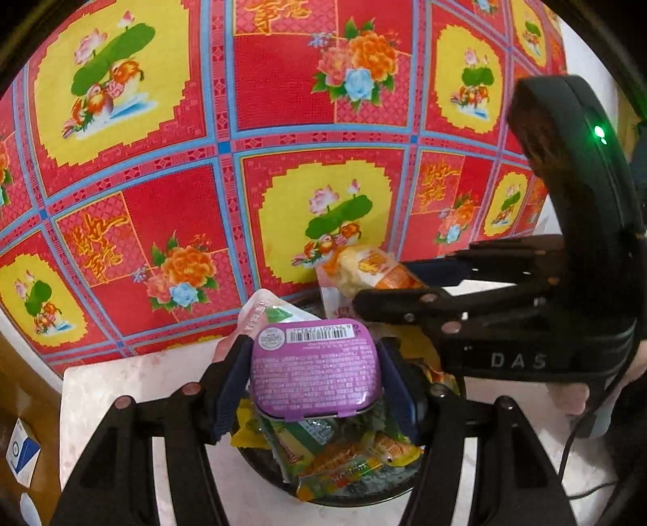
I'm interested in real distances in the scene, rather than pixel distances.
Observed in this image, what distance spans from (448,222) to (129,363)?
0.36 m

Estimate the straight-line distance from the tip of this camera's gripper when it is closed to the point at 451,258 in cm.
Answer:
10.0

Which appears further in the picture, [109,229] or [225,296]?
[225,296]

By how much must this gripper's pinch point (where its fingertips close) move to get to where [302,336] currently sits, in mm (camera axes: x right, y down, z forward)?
(-5, -7, -20)

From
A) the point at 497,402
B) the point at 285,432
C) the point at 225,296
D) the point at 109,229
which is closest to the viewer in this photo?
the point at 497,402

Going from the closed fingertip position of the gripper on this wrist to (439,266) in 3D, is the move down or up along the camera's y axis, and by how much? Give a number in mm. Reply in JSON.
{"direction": "up", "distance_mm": 41}

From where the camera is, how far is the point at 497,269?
0.12 metres

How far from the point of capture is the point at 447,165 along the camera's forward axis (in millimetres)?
196

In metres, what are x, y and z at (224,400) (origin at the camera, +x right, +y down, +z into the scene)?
(-0.030, 0.042, 0.072)

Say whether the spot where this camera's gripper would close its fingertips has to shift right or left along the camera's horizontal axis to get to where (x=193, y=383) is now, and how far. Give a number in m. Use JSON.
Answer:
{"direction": "left", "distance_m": 0.042}

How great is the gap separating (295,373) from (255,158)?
0.414 feet

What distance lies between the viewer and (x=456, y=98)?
0.492 ft

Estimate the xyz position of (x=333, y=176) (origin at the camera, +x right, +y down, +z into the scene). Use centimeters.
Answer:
(1.5, -7.2, 16.9)

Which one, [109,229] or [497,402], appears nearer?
[497,402]

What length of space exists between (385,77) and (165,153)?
15.6 centimetres

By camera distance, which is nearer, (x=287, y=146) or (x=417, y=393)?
(x=417, y=393)

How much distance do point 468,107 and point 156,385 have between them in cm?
37.4

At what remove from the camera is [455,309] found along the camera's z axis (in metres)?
0.09

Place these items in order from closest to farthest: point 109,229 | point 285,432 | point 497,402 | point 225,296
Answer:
point 497,402
point 285,432
point 109,229
point 225,296

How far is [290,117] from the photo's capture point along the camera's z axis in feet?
0.43

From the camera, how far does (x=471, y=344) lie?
0.06 meters

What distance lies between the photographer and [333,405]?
0.09 m

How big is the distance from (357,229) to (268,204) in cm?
8.1

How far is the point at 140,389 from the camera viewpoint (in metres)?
0.16

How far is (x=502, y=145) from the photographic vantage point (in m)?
0.20

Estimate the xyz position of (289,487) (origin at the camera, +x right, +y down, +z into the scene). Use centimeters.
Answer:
(-1.3, 11.7, 9.9)

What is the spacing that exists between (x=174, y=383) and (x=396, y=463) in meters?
0.17
